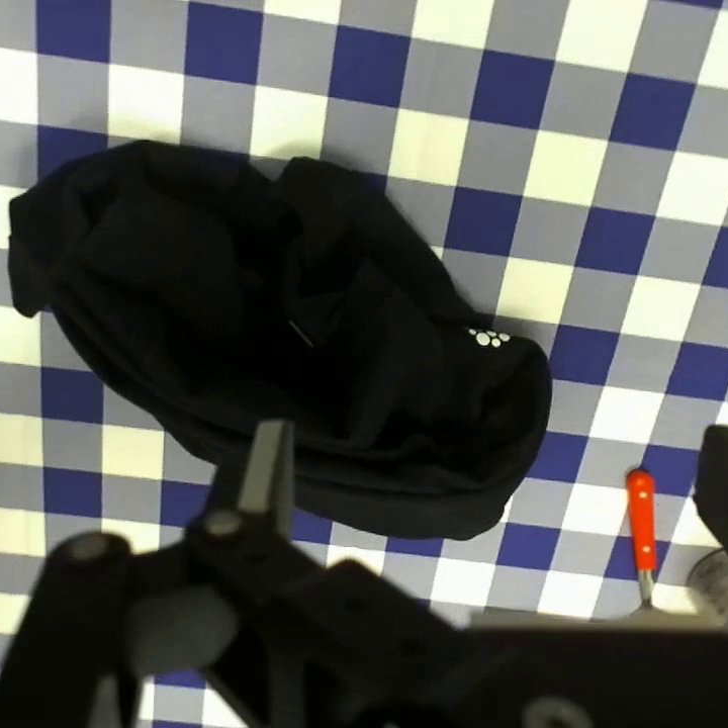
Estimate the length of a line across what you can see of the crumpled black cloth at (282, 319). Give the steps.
True span ~ 31.9 cm
Edge pixels: (85, 158), (505, 501)
Span in pixels = sqrt((505 - 85)**2 + (501 - 158)**2) = 542 px
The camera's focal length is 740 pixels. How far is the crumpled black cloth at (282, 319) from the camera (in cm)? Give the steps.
Depth = focal length * true span / span in pixels = 740 * 31.9 / 542 = 43.6 cm
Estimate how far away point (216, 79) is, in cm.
45.1
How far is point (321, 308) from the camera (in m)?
0.429
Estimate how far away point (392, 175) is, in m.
0.476
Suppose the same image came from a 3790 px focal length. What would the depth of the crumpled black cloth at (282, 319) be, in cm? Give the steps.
Depth = focal length * true span / span in pixels = 3790 * 31.9 / 542 = 223.1 cm
